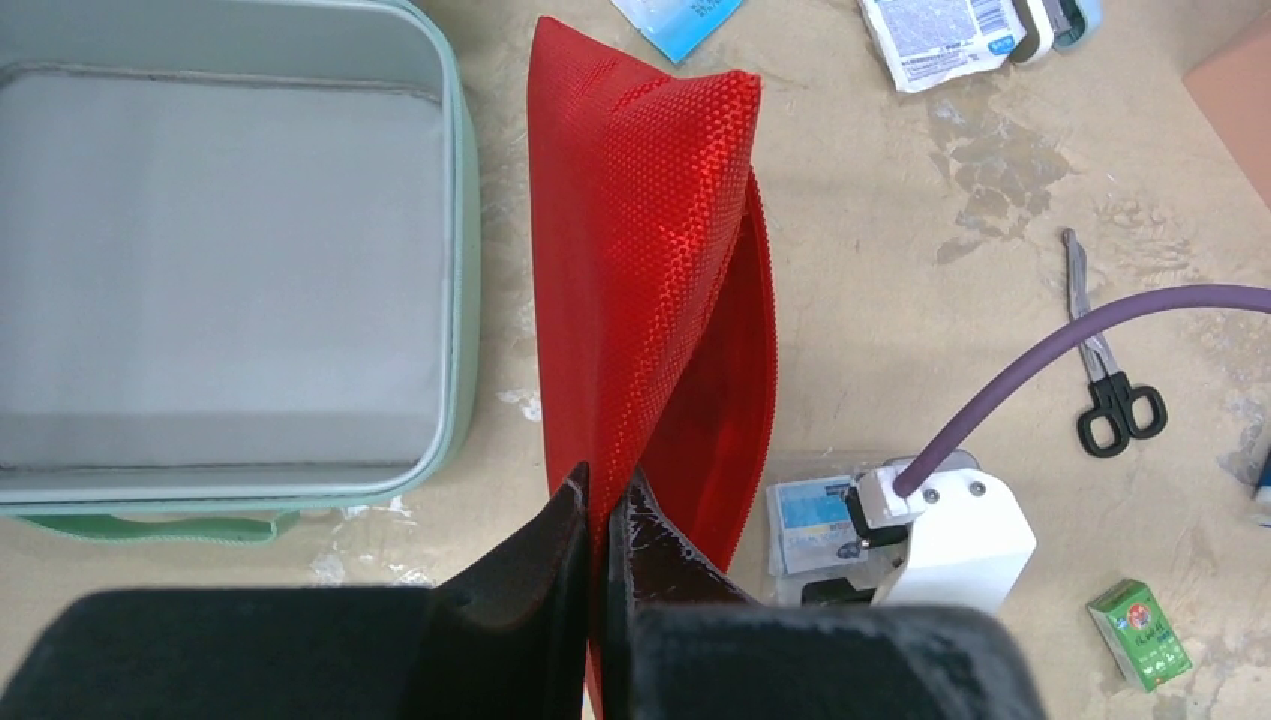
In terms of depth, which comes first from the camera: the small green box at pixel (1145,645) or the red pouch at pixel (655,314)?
The red pouch
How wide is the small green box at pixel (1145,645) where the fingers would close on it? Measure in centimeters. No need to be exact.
4 centimeters
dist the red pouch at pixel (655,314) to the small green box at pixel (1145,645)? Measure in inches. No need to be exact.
18 inches
